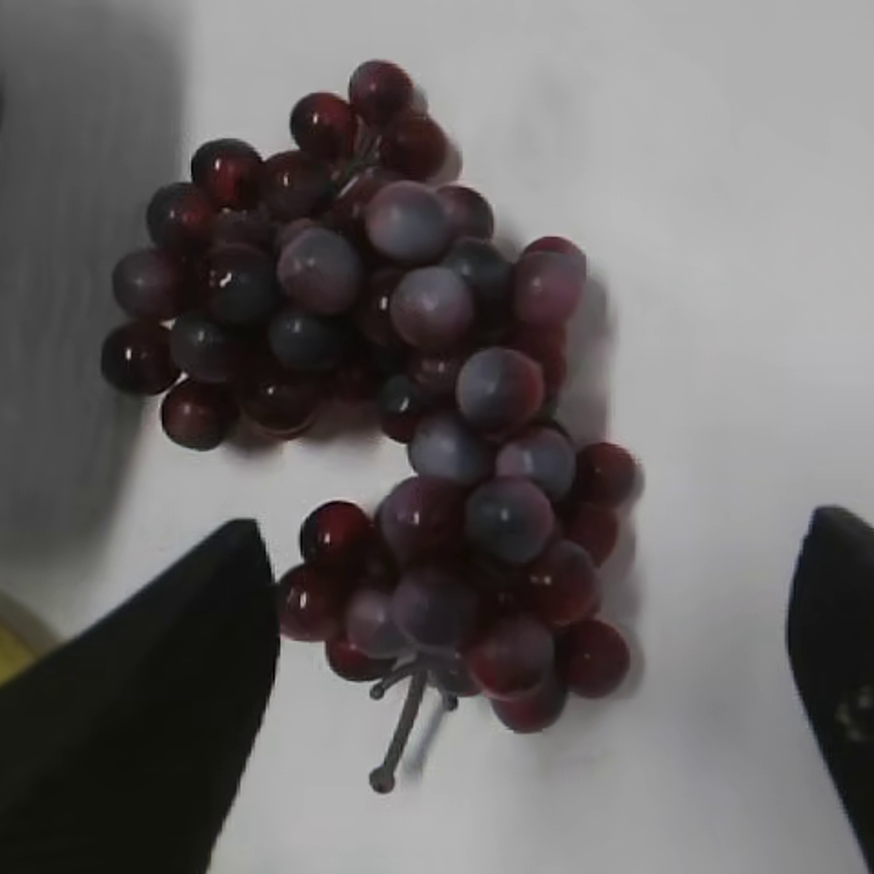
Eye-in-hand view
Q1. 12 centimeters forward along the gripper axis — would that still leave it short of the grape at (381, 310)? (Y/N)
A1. N.

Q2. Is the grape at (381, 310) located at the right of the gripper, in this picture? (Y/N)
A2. N.

